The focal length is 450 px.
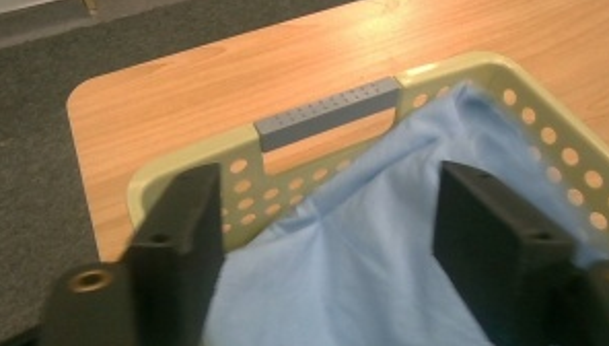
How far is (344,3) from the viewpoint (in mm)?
1376

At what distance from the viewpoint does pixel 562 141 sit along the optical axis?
226 millimetres

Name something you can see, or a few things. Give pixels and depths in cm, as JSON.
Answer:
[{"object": "basket", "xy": [507, 79], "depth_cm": 24.4}, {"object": "cloth", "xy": [352, 303], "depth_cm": 22.5}]

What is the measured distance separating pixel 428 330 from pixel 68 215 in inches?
35.81

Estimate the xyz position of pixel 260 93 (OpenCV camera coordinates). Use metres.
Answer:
(-0.034, -0.060, 0.338)

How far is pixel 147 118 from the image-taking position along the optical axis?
12.60 inches

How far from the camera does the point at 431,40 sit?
0.380m

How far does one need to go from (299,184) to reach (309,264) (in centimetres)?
4.4

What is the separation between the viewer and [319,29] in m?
0.383

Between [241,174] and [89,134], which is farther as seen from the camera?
[89,134]

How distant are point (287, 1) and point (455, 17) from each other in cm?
106.8

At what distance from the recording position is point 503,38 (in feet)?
1.262

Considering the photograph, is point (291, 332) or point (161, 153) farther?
point (161, 153)

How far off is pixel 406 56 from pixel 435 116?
0.142 meters

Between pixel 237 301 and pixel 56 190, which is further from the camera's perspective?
pixel 56 190

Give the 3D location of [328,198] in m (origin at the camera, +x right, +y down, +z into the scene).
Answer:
(0.013, 0.015, 0.255)

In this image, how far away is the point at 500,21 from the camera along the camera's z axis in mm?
397

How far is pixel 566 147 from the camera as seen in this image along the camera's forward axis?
0.225 metres
